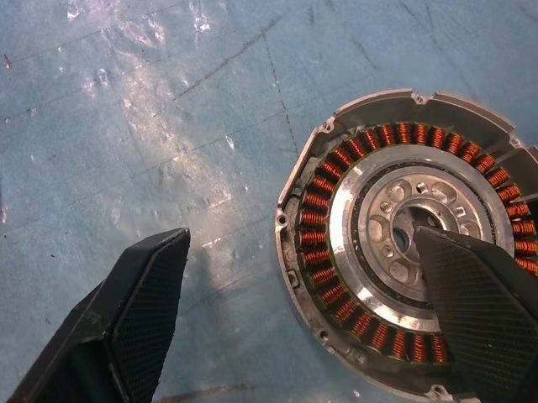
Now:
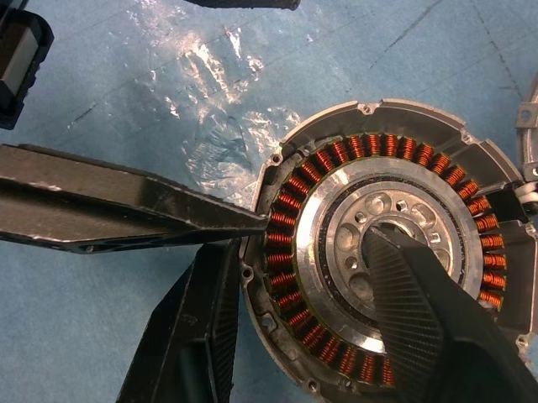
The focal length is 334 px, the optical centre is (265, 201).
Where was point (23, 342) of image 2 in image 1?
out of view
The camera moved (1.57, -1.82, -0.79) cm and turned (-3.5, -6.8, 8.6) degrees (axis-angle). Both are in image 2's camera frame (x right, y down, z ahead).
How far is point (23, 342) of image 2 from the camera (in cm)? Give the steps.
Same point in image 1: out of view, so can't triangulate
Estimated depth: about 13.7 cm
